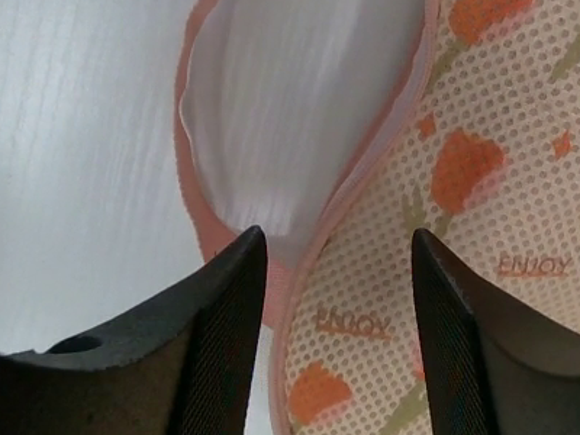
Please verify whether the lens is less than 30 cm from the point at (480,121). Yes
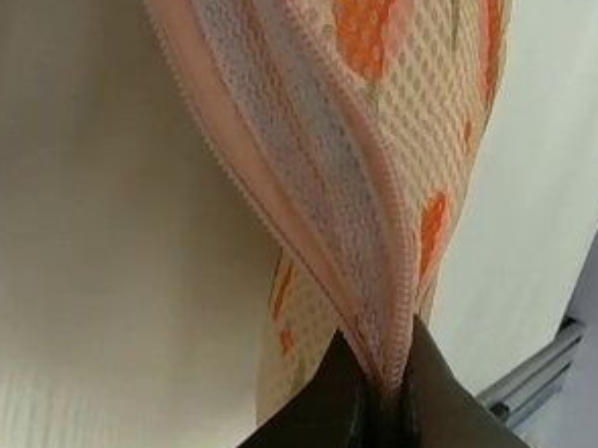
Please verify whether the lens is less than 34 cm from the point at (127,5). Yes
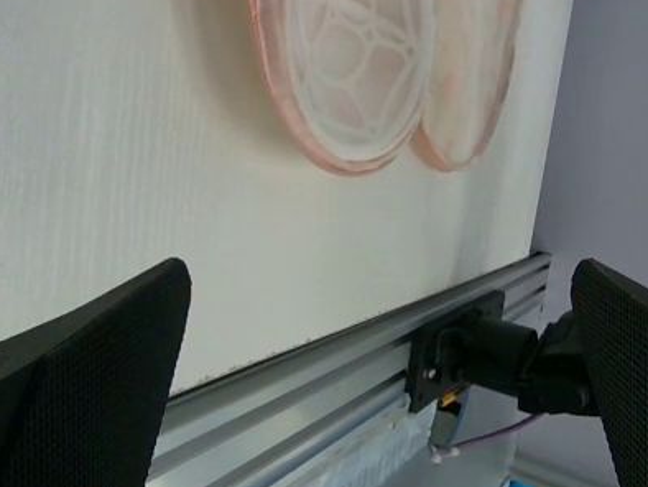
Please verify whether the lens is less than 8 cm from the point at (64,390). No
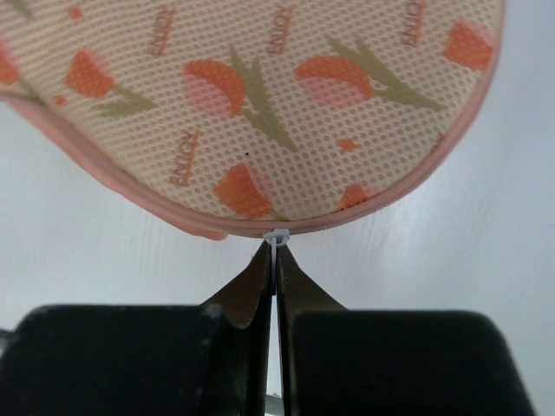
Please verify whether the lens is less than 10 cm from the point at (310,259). No
